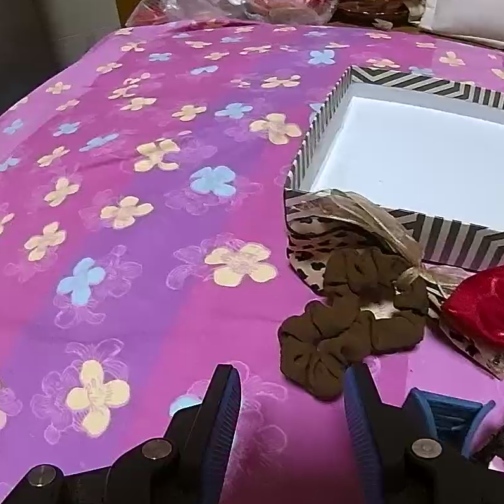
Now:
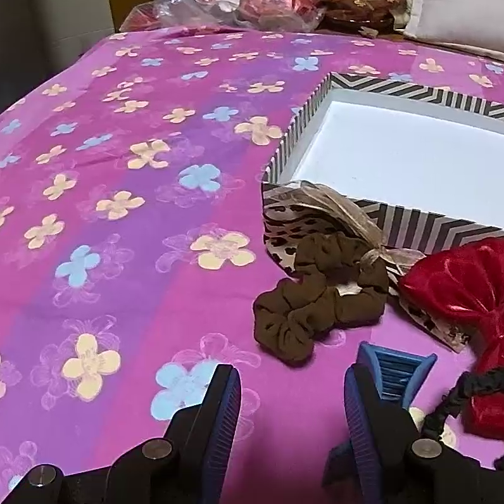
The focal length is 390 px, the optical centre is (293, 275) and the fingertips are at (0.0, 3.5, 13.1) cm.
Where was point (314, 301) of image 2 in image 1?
[347, 328]
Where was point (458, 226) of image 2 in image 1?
[501, 239]
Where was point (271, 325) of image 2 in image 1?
[300, 356]
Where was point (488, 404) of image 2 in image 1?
out of view
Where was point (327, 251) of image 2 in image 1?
[361, 270]
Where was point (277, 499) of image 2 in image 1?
out of view
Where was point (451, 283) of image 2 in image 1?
[498, 307]
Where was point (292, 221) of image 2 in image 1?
[321, 235]
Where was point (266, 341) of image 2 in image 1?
[294, 374]
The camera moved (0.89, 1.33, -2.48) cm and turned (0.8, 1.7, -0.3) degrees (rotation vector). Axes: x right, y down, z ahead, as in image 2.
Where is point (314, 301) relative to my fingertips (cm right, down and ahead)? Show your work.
Match in image 1: (347, 328)
Lens distortion: small
Corrected for the turn = (347, 328) rotated by (-0.8, -1.7, 0.3) degrees = (335, 334)
Disparity in y = 334 - 301 = 33 px
Pixels from centre = 334 - 275 = 59 px
Depth = (focal length * move down - pixels from centre * move ahead) / disparity = (390 * 1.33 - 59 * (-2.48)) / 33 = (518.7 - (-146.32)) / 33 = 665.02 / 33 = 20.2 cm
Right of the camera = (x - centre x) * depth / focal length = (314 - 293) * 20.2 / 390 = 1.1 cm
Down from the camera = (y - centre y) * depth / focal length = (301 - 275) * 20.2 / 390 = 1.3 cm
Offset = (right, down, depth) - fingertips = (1.1, 1.3, 20.2) - (0.0, 3.5, 13.1) = (1.1, -2.2, 7.1) cm
Between the fingers? no
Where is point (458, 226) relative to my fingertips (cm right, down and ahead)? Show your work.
Match in image 1: (501, 239)
Lens distortion: too large to triangulate
Depth by eye ~ 22.3 cm
Right of the camera ~ 10.1 cm
Down from the camera ~ -3.0 cm
Offset = (right, down, depth) - fingertips = (10.1, -3.0, 22.3) - (0.0, 3.5, 13.1) = (10.1, -6.5, 9.2) cm
Between the fingers? no
